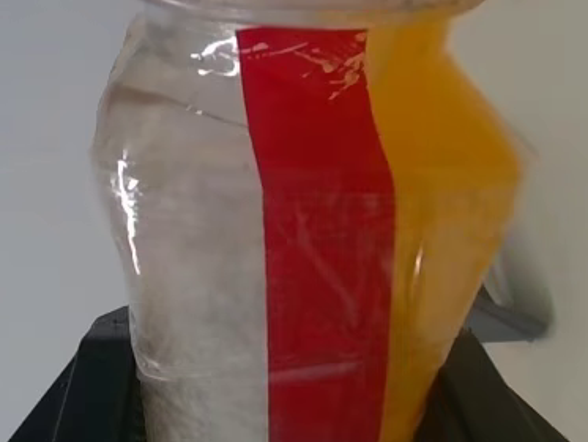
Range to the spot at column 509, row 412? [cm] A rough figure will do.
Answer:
7 cm
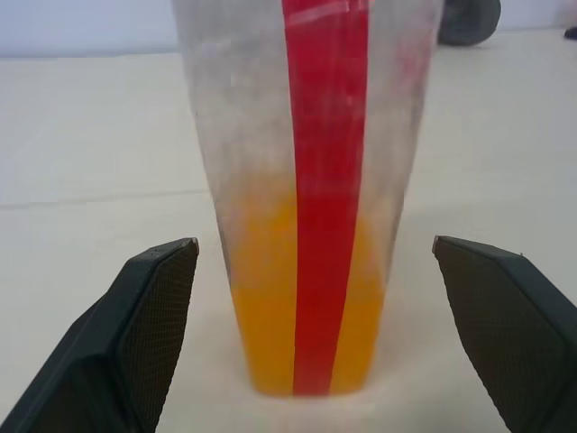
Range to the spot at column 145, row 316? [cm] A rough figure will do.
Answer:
7 cm
